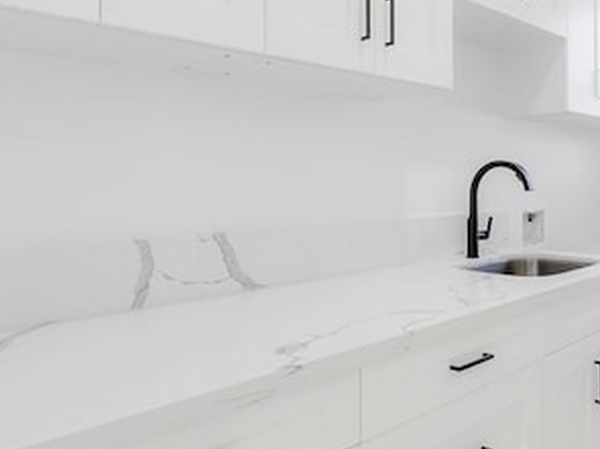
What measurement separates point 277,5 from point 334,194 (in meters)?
0.72

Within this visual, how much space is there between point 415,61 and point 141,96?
0.72 metres

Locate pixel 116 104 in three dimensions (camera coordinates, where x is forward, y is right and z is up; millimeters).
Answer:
(1442, -415, 290)

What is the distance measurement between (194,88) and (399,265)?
0.95m

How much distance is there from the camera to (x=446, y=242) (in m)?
2.21

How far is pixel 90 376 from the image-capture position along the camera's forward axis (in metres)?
0.99

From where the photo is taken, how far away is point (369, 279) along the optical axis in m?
1.79

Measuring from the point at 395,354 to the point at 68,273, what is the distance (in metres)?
0.75

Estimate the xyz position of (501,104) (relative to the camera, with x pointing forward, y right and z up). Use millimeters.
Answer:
(2368, 896, 535)

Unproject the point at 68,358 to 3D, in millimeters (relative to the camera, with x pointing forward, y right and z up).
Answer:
(1098, -381, -224)

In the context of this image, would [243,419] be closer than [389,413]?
Yes

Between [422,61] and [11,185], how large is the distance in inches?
40.7

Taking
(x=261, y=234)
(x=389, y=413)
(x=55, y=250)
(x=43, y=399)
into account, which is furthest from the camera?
(x=261, y=234)

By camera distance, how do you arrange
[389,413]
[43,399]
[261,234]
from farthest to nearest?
[261,234] → [389,413] → [43,399]

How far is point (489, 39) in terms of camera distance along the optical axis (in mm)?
2185

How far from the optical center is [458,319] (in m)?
1.24

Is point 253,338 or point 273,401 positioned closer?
point 273,401

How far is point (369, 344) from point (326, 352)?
92mm

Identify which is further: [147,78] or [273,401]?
[147,78]

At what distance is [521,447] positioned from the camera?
4.80 feet

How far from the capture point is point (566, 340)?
161 centimetres

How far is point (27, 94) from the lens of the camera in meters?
1.34

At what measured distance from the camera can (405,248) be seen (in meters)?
2.07
